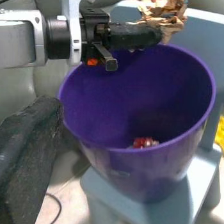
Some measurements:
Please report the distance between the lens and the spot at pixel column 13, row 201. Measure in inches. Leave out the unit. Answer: 2.5
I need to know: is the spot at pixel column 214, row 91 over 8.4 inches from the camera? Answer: Yes
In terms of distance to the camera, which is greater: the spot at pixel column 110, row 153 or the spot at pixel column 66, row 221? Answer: spot at pixel column 66, row 221
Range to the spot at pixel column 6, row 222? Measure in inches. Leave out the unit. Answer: 2.5
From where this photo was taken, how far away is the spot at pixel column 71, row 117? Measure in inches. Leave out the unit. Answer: 19.3
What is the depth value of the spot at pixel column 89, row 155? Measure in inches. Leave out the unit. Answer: 17.3
